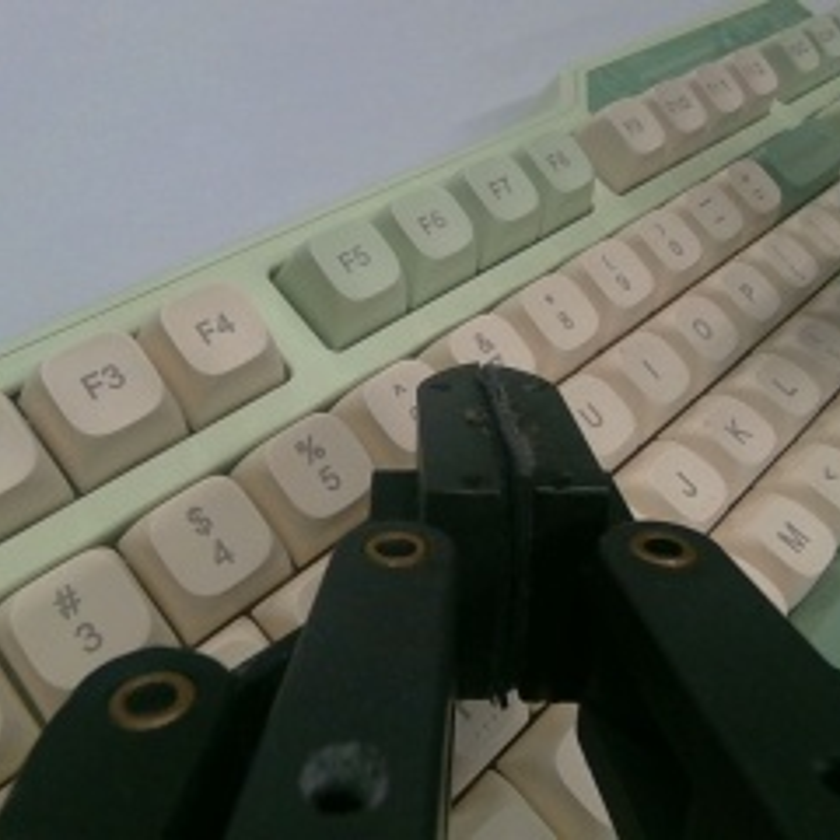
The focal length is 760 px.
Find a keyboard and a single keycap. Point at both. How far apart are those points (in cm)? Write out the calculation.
Keyboard: at (187, 376), depth ≈ 11.2 cm
Single keycap: at (313, 470), depth ≈ 11.1 cm
Difference in the image plane ≈ 2.3 cm
Depth difference = 11.2 - 11.1 = 0.1 cm
Distance = √(difference in the image plane² + depth difference²) = √(2.3² + 0.1²) = 2.3 cm
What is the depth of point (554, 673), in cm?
7.9
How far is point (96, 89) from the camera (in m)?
0.196
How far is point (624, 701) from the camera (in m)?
0.069
